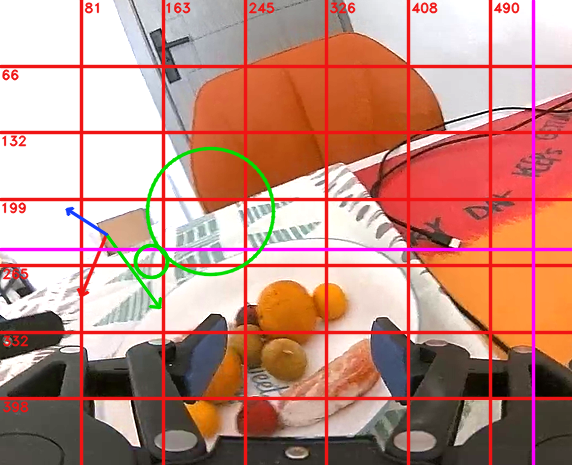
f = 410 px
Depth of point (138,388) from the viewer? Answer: 0.073 metres
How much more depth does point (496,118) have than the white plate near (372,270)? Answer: 0.261 metres
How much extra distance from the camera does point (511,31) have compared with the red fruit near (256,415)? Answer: 0.486 metres
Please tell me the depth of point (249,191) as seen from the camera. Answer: 0.721 metres
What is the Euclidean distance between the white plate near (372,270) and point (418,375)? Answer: 0.172 metres
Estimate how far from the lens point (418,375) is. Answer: 0.088 metres
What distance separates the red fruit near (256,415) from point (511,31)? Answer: 0.865 metres
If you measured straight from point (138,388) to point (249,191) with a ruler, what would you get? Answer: 0.657 metres
